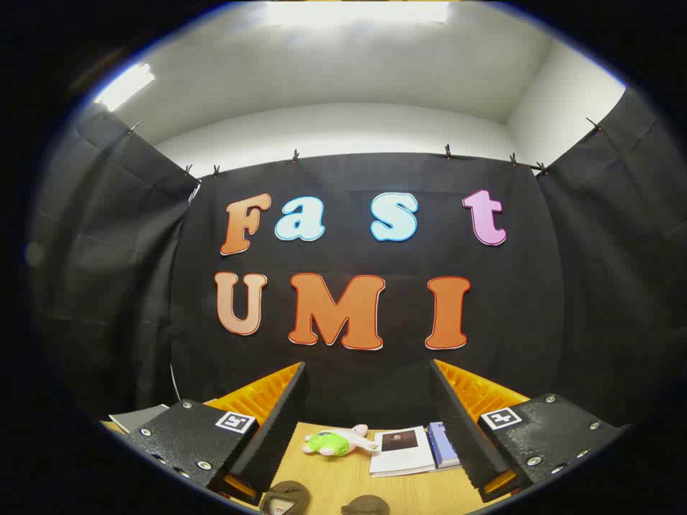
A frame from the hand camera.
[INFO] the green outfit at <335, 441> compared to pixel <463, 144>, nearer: green outfit at <335, 441>
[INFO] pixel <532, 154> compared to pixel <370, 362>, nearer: pixel <370, 362>
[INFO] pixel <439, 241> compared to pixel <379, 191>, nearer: pixel <439, 241>
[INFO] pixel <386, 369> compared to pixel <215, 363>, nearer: pixel <386, 369>
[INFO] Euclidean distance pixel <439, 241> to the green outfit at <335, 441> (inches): 34.4
